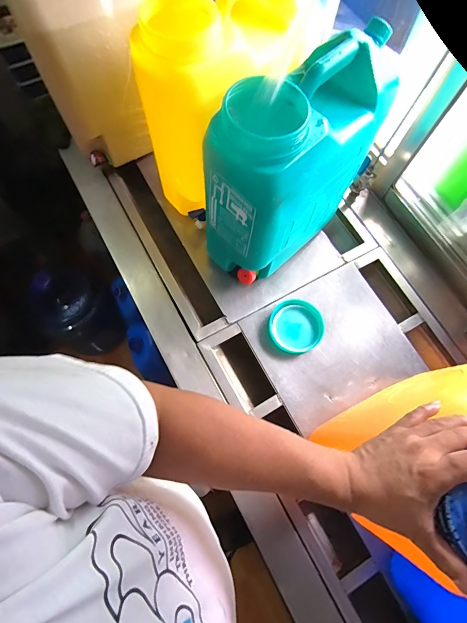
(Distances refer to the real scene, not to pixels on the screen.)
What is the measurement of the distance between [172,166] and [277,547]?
2.802ft

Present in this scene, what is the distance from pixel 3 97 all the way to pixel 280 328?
1.058 m

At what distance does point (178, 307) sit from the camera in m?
0.819

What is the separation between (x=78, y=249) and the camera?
1.326m

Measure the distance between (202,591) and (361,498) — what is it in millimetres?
174

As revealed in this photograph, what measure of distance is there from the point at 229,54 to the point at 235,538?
1387 millimetres

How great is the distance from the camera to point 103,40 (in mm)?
631

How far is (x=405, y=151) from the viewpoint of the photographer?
0.827 m

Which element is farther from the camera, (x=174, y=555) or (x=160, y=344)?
(x=160, y=344)

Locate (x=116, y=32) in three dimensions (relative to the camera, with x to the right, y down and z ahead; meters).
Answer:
(-0.217, -0.519, 0.625)

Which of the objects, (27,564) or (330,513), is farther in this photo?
(330,513)

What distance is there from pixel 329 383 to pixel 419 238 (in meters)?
0.482

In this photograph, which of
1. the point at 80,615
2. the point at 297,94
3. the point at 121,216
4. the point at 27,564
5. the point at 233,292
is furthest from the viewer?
the point at 121,216

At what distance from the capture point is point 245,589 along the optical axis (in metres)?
1.135

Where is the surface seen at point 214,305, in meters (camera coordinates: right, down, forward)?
(-0.046, -0.015, 0.828)

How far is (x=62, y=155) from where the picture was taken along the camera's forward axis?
3.182ft

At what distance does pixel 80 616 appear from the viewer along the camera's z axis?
17.9 centimetres

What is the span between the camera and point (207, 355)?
775 millimetres

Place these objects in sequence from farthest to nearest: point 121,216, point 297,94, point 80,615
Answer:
point 121,216
point 297,94
point 80,615

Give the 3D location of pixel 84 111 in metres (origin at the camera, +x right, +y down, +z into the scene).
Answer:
(-0.342, -0.460, 0.773)

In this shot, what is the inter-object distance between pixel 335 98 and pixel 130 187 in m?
0.652

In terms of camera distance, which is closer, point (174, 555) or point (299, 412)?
point (174, 555)

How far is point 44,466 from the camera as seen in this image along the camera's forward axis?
0.183 metres
